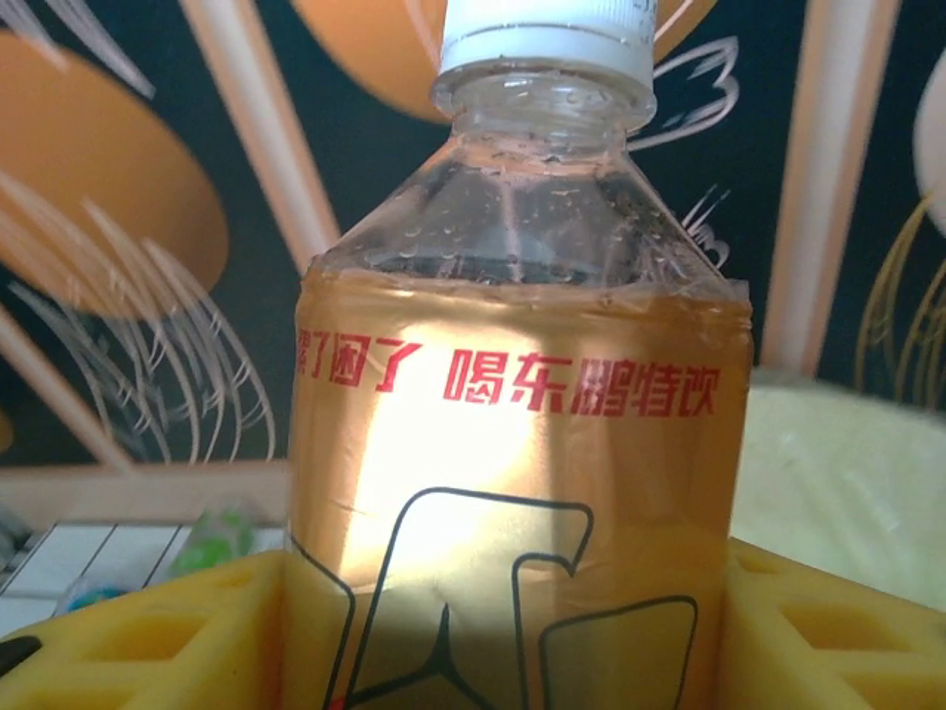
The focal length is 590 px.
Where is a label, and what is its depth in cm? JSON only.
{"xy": [518, 451], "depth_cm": 5.8}
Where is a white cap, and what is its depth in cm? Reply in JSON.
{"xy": [599, 33], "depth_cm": 7.0}
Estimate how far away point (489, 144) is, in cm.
7.5
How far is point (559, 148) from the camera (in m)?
0.07
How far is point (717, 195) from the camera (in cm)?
38.2
